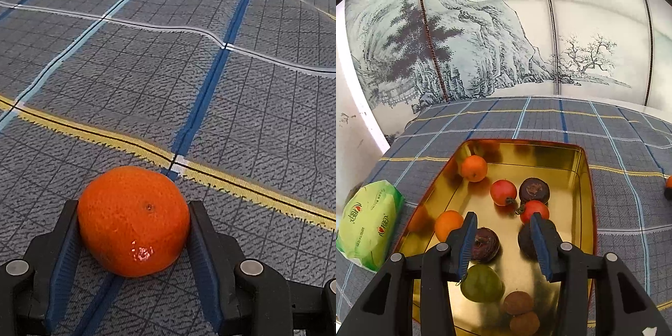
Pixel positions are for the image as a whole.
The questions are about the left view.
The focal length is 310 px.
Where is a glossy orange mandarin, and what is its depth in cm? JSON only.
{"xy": [134, 228], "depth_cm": 9.6}
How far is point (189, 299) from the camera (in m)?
0.105
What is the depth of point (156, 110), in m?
0.170
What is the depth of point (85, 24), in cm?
23.8
